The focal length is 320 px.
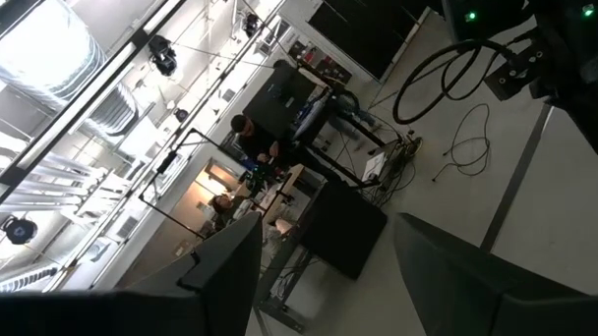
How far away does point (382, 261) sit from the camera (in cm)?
238.1

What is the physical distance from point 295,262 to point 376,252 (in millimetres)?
784

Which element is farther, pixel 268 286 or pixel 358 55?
pixel 358 55

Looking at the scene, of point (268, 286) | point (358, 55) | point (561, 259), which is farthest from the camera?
point (358, 55)

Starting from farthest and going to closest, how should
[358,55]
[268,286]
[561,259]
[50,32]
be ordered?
[358,55], [268,286], [50,32], [561,259]

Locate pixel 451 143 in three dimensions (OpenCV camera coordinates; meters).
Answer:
(1.237, -0.195, 2.566)

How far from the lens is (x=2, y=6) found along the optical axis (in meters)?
1.670

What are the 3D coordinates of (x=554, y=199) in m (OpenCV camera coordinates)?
(1.214, 0.152, 1.495)

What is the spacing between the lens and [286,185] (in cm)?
284.3

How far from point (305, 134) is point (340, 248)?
3.724ft

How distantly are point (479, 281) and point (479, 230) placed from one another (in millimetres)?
1996

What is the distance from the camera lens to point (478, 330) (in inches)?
2.49

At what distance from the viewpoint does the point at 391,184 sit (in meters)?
3.041

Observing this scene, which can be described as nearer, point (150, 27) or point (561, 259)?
point (561, 259)

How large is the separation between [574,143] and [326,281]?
84.44 inches

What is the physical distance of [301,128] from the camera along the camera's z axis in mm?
3072

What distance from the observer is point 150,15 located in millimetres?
2375

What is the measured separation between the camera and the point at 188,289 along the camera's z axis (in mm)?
58

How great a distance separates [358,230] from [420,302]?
2.598m

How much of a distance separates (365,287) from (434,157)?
121.2cm

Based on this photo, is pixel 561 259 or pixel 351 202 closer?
pixel 561 259

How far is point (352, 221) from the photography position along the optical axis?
8.534ft

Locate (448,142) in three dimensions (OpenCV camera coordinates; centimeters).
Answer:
(123.9, -20.7, 262.0)
